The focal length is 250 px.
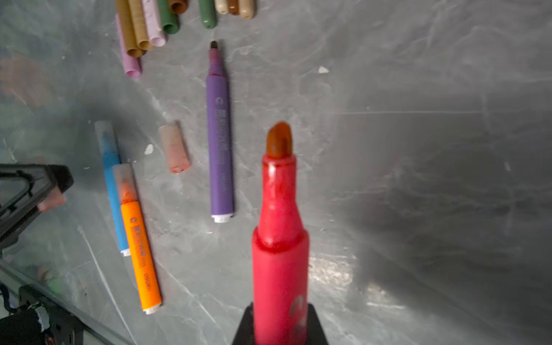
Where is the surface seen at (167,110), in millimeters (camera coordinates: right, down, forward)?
(-97, -52, 221)

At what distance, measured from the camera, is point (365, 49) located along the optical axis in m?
0.136

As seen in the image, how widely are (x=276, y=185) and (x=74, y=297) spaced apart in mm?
412

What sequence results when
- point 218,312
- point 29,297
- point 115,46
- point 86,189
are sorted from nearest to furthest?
point 218,312, point 115,46, point 86,189, point 29,297

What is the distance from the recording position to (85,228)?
0.305m

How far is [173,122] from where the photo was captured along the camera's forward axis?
8.56 inches

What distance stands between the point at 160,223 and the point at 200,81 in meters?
0.127

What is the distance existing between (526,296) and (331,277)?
0.086 m

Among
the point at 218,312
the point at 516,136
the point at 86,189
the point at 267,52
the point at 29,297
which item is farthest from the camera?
the point at 29,297

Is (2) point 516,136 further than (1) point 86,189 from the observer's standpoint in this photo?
No

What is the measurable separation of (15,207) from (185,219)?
0.110 meters

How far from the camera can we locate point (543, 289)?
0.335 feet

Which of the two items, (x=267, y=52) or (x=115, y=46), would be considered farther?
(x=115, y=46)

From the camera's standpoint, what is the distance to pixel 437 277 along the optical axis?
12.1cm

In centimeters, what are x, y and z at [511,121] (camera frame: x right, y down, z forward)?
(10.2, -2.1, 10.7)

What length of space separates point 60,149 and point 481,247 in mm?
450

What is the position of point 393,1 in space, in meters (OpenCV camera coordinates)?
(0.061, -0.083, 0.129)

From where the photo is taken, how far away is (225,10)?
0.176 metres

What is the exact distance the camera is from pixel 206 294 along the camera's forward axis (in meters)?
0.201

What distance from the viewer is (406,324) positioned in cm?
12.8

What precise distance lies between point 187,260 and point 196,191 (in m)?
0.058

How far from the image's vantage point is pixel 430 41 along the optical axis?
4.77 inches

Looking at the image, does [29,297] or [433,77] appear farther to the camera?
[29,297]
